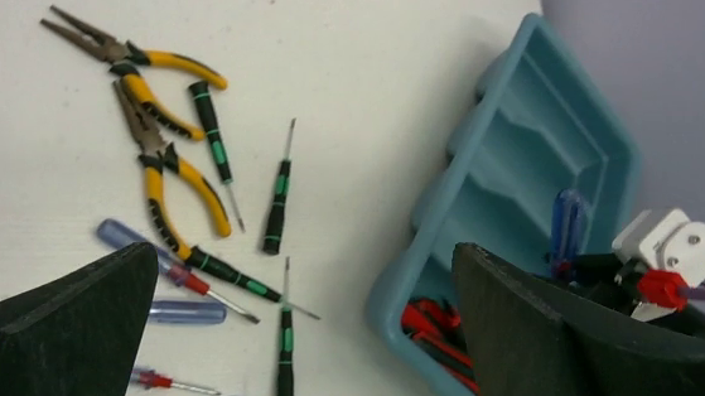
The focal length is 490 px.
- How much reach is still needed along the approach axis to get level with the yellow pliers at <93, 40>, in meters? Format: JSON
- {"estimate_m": 0.292}
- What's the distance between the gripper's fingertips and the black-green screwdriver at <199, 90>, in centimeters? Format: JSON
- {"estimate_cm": 34.4}
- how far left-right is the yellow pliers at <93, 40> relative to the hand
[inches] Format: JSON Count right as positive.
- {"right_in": -7.6}
